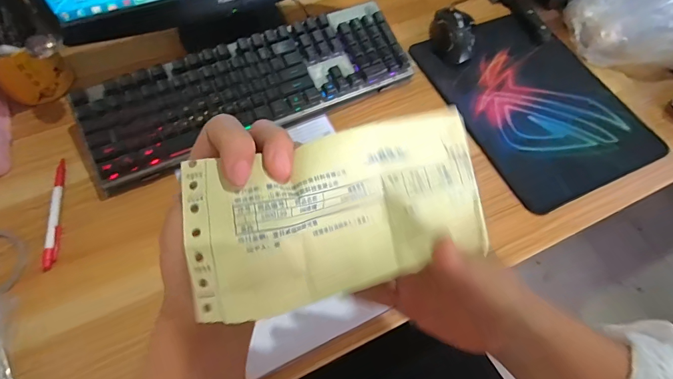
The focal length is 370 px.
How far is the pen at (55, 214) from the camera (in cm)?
43.1
